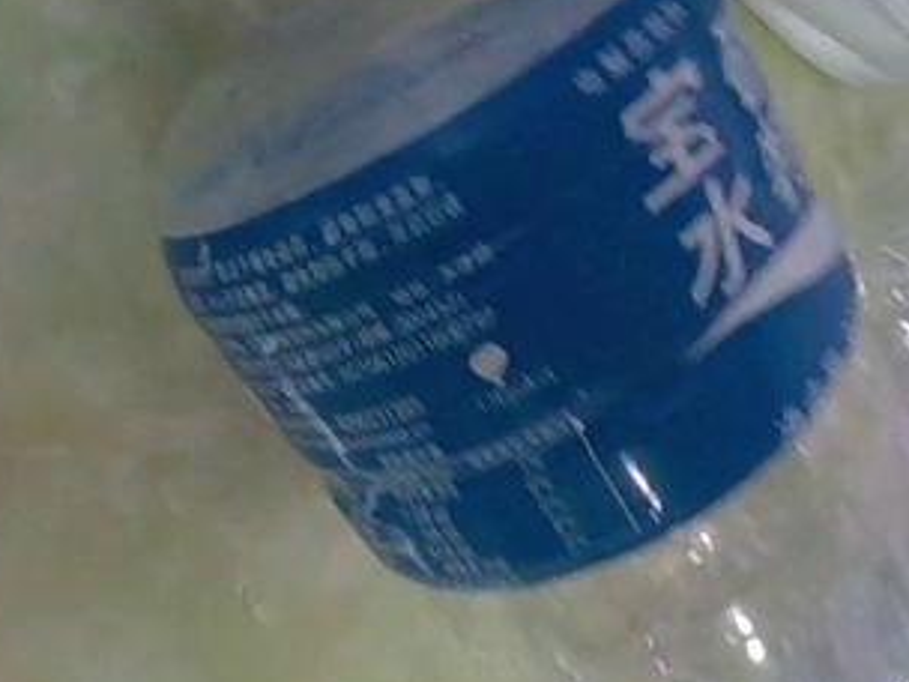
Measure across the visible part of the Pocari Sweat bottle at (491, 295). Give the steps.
True span ~ 5.7 cm
Edges: (265, 406), (791, 149)
Span in the image = sqrt((791 - 265)**2 + (406 - 149)**2) = 585 px
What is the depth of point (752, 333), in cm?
11.1
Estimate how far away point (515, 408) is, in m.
0.104
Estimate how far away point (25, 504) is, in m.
0.128
